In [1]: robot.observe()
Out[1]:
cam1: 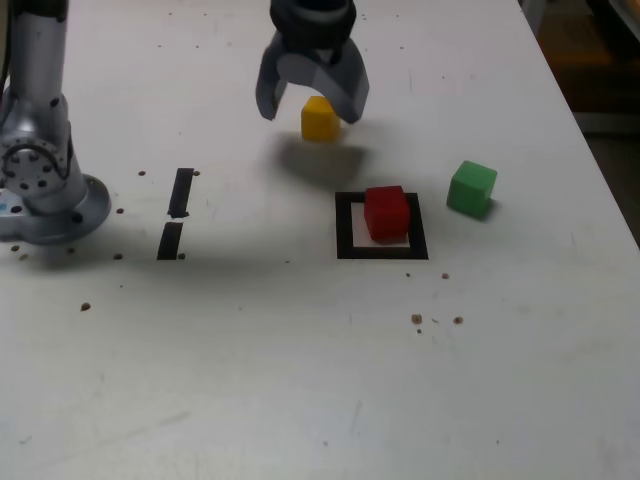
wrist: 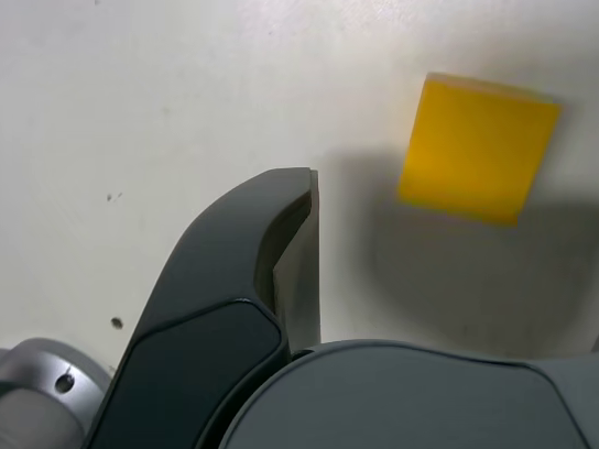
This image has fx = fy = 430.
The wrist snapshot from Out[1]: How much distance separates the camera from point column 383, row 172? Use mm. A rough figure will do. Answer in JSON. {"answer_mm": 182}
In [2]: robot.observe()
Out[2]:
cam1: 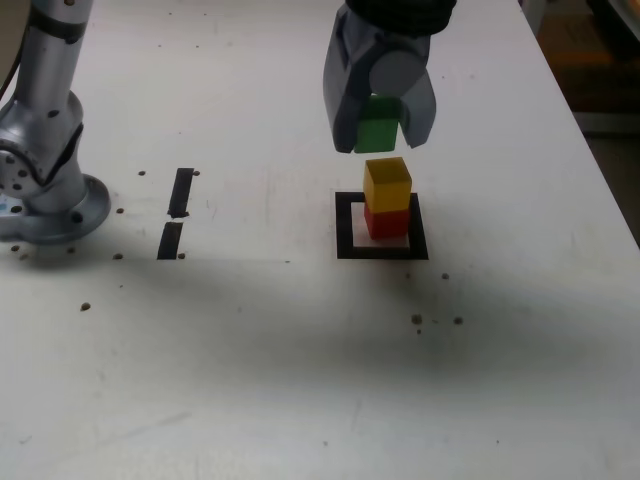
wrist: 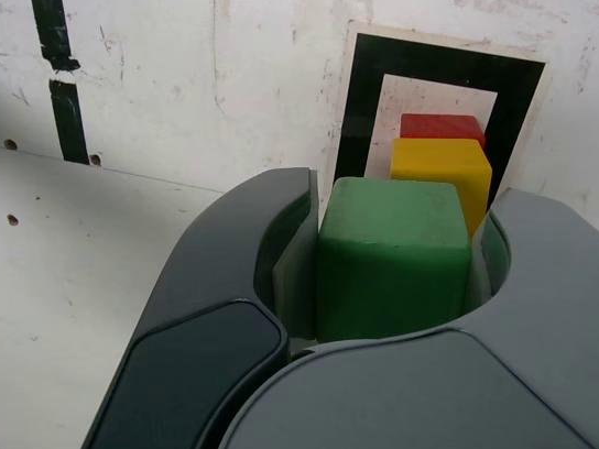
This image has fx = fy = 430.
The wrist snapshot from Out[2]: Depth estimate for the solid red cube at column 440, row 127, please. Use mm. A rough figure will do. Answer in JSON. {"answer_mm": 216}
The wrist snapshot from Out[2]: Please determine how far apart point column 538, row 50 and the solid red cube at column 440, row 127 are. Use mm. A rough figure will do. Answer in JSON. {"answer_mm": 62}
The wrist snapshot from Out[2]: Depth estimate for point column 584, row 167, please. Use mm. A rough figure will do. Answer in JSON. {"answer_mm": 238}
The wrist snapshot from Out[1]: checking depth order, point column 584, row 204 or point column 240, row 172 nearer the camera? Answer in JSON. {"answer": "point column 584, row 204"}
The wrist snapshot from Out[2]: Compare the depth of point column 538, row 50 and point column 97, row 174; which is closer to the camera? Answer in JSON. {"answer": "point column 538, row 50"}
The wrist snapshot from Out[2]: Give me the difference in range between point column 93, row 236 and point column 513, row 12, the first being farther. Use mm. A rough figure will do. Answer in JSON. {"answer_mm": 128}
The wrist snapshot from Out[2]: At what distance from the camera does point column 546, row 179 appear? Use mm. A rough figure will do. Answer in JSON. {"answer_mm": 245}
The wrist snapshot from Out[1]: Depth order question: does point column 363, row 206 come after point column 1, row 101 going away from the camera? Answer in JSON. {"answer": false}
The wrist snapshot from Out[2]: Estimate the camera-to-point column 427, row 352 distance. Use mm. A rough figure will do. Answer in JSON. {"answer_mm": 61}
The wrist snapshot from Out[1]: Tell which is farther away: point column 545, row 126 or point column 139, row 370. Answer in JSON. {"answer": "point column 545, row 126"}
